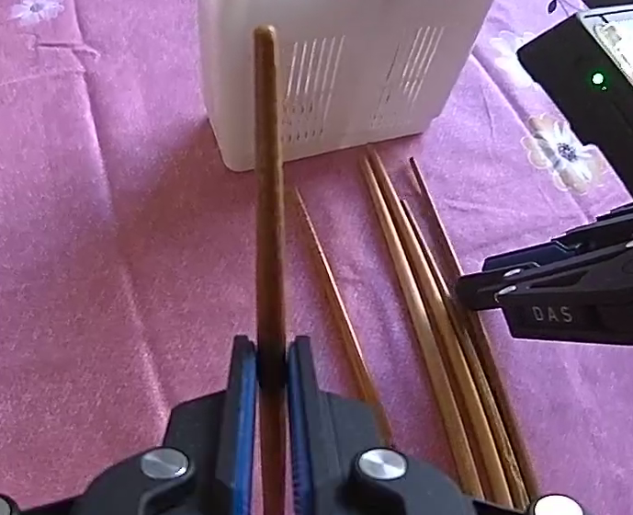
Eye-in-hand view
Determine whether pixel (327, 286) is located at a distance greater than 30 inches from the camera.
A. No B. Yes
=> A.
What distance is pixel (452, 99) from the camera at?
A. 26 inches B. 14 inches C. 87 inches D. 47 inches
=> B.
Who's farther from the camera here, pixel (504, 219) or pixel (452, 475)?
A. pixel (504, 219) B. pixel (452, 475)
=> A.
